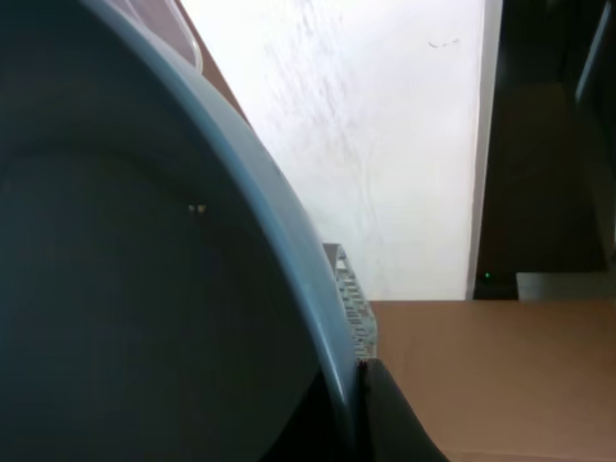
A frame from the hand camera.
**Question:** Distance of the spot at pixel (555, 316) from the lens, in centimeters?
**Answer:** Looks like 117.3 cm.

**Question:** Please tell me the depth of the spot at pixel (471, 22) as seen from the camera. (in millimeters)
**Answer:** The camera is 488 mm from the spot at pixel (471, 22).

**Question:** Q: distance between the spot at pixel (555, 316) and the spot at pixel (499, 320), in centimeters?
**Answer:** Looks like 16.1 cm.

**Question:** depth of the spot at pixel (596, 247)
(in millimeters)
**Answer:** It's 1169 mm away.

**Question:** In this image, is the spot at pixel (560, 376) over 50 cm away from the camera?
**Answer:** Yes

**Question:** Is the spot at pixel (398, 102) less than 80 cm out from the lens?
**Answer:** Yes

